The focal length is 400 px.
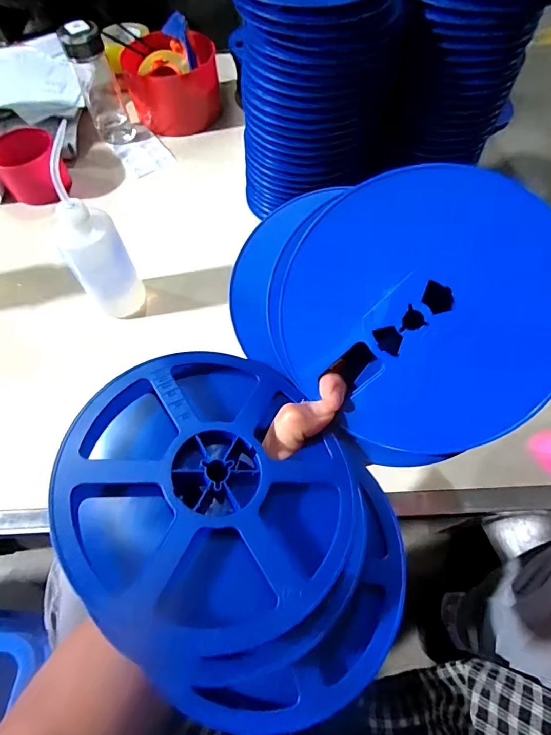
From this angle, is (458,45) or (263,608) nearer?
(263,608)

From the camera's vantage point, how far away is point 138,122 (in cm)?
77.7

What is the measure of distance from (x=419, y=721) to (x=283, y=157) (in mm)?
745

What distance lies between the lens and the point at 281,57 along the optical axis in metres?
0.470

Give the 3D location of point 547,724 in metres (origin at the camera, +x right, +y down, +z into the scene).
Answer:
(0.234, 0.308, 0.344)

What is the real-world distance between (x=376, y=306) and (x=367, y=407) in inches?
2.70

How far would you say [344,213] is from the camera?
0.248 meters

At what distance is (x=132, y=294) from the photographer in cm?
55.4

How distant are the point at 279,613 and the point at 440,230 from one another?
0.224m

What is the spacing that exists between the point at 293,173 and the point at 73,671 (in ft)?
1.965

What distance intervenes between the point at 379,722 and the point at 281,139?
76.6 cm

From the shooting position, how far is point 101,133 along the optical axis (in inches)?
29.79

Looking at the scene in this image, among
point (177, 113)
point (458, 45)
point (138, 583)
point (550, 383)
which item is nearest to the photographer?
point (138, 583)

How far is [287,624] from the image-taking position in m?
0.201

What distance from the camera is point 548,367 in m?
0.226

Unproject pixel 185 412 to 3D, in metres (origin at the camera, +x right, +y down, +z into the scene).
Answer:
(-0.057, 0.028, 0.252)

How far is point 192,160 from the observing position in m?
0.724

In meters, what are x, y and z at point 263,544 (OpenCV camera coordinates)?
(-0.007, 0.098, 0.220)

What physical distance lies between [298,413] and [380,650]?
14.4 cm

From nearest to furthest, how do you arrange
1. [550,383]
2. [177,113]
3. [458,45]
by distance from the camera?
[550,383], [458,45], [177,113]

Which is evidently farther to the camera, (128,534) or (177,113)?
(177,113)

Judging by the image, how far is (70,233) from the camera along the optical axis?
44.1 cm

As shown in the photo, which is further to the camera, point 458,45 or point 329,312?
point 458,45
